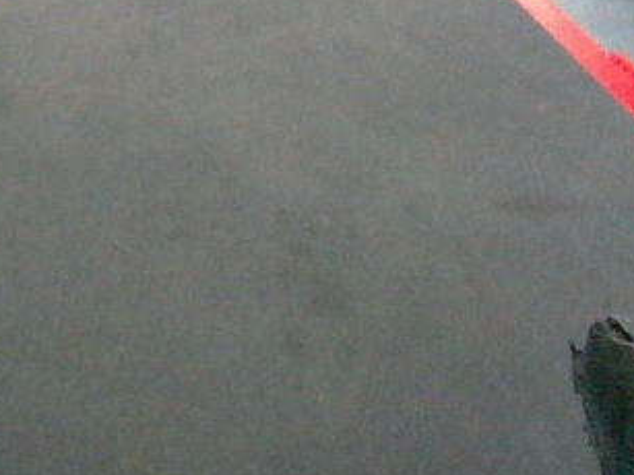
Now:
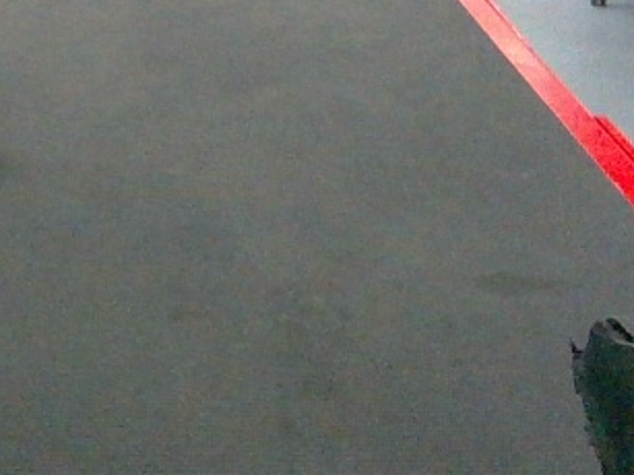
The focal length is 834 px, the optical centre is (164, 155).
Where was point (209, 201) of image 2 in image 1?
[209, 130]
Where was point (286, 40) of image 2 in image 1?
out of view
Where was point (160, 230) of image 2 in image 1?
[157, 157]
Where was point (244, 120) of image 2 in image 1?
[246, 57]
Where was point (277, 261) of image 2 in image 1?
[282, 185]
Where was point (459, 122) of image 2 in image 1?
[469, 60]
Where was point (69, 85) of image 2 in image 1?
[63, 25]
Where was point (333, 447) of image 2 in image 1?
[344, 362]
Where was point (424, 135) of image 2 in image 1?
[433, 71]
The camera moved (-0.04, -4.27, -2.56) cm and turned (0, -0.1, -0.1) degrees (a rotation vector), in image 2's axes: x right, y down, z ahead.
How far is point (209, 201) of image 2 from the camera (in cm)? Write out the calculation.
Match in image 1: (209, 130)
Lens distortion: small
With the camera's turn undone = (209, 130) rotated by (0, 0.1, 0.1) degrees = (211, 130)
Parallax in y = 130 - 201 = -71 px
Pixels from centre = 130 - 155 = -25 px
Depth = (focal length * move down - pixels from centre * move ahead) / parallax = (834 * (-4.27) - (-25) * (-2.56)) / (-71) = (-3561.18 - 64) / (-71) = -3625.18 / (-71) = 51.1 cm
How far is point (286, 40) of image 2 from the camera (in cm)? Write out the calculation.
Match in image 1: out of view, so can't triangulate
Depth by eye ~ 74.4 cm
